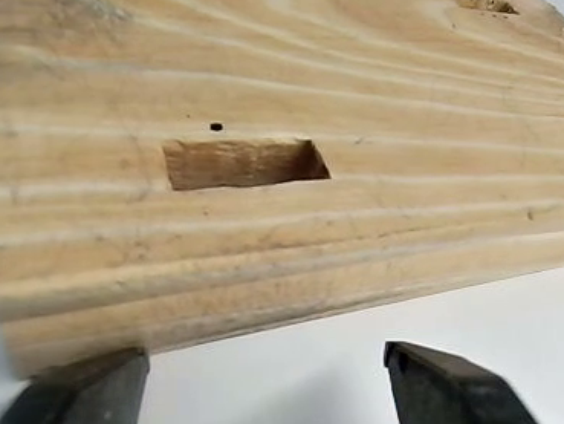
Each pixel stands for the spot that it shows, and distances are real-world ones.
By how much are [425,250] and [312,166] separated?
0.120 feet

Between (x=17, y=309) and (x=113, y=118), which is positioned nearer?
(x=17, y=309)

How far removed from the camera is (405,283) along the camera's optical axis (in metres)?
0.133

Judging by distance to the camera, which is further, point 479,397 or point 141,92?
point 141,92

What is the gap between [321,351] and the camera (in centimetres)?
12.1

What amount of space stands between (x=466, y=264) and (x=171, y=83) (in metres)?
0.097

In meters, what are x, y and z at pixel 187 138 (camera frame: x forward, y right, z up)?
(0.110, -0.021, 0.016)

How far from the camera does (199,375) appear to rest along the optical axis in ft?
0.351

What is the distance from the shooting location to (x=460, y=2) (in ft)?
0.786

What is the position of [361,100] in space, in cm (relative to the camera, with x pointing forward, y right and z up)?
(14.7, 2.4, 3.2)

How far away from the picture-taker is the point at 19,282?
0.077 m

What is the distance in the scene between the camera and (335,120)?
0.441ft

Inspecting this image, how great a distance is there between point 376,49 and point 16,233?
133mm

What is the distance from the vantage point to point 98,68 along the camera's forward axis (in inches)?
4.65

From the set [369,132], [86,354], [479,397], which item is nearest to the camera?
[479,397]

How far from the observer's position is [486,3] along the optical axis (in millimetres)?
246

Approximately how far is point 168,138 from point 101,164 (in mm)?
17

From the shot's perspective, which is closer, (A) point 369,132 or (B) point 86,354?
(B) point 86,354

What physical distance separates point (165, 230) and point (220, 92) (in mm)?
49

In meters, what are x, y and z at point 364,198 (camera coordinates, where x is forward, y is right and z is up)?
(0.115, 0.020, 0.003)

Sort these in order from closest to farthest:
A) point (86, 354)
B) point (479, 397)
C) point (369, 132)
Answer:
point (479, 397) < point (86, 354) < point (369, 132)

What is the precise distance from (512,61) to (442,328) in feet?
0.400

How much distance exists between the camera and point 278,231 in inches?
3.90
